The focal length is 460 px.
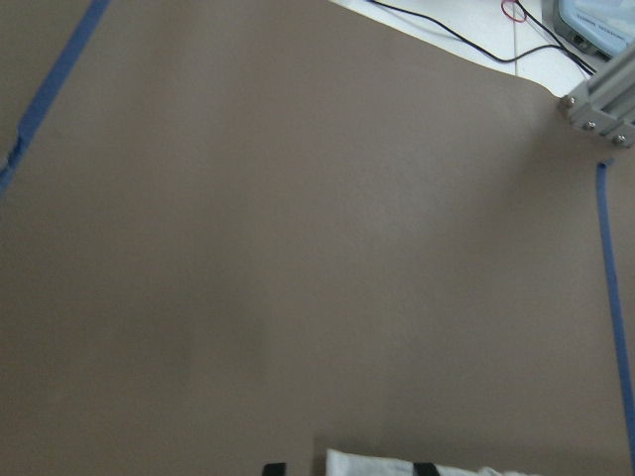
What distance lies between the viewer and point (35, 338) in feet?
0.705

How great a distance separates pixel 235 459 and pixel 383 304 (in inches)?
4.62

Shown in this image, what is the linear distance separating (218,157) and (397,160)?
125 millimetres

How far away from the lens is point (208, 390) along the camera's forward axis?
0.750 ft

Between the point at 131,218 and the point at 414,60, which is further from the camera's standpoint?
the point at 414,60

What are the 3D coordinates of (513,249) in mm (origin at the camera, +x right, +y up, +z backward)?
(137, -6, -324)

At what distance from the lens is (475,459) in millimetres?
256

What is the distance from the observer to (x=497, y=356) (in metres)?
0.286

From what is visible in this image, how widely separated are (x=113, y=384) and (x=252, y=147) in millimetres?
158

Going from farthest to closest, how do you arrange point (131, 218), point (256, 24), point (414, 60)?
point (414, 60), point (256, 24), point (131, 218)

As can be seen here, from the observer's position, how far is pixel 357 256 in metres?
0.285

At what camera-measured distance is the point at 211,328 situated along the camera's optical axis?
0.791 feet

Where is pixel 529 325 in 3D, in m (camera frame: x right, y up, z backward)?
(0.139, -0.056, -0.303)

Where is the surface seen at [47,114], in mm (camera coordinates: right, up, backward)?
(-153, 71, -260)

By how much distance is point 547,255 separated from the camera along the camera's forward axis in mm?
332

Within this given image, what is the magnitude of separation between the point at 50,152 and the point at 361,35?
9.58 inches

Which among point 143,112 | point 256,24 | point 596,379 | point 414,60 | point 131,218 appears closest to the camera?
point 131,218

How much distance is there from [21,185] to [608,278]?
1.279 ft

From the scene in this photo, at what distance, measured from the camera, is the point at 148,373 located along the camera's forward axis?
0.224 m

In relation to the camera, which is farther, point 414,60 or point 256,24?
point 414,60

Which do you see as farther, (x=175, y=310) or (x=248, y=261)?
(x=248, y=261)

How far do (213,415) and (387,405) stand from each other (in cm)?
9.3

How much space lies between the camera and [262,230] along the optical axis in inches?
10.74
